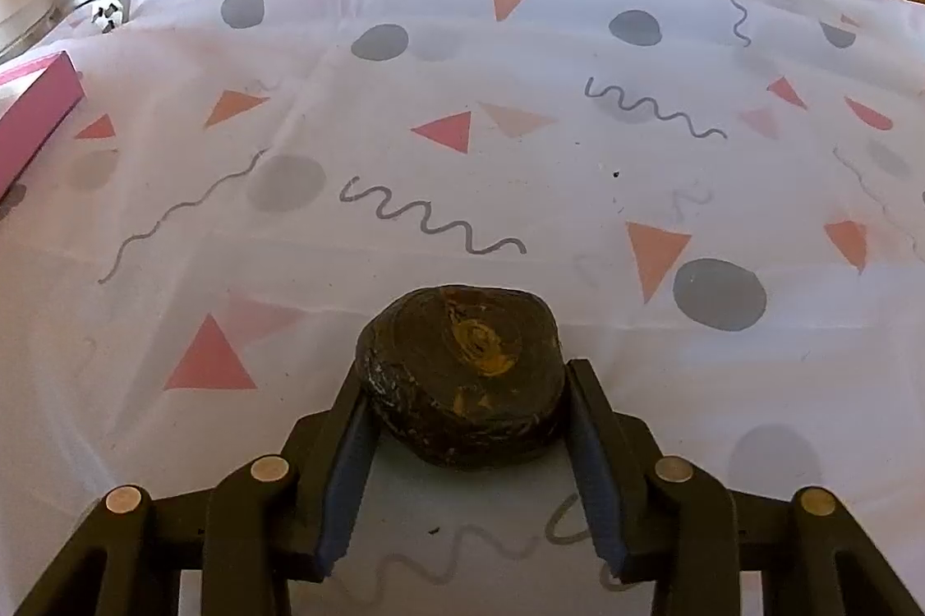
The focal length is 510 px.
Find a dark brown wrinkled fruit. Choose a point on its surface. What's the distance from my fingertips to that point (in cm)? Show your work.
Where the fingertips would meet: at (474, 377), depth ≈ 12.9 cm
Dark brown wrinkled fruit: at (465, 384), depth ≈ 10.1 cm
Ahead = object depth - fingertip depth = 10.1 - 12.9 = -2.8 cm
Right of the fingertips ≈ -0.2 cm
Down from the fingertips ≈ -0.6 cm
Straight-line distance = √(ahead² + right² + down²) = √((-2.8)² + (-0.2)² + (-0.6)²) = 2.9 cm
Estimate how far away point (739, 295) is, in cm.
14.1
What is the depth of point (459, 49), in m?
0.24
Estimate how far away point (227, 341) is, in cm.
13.0
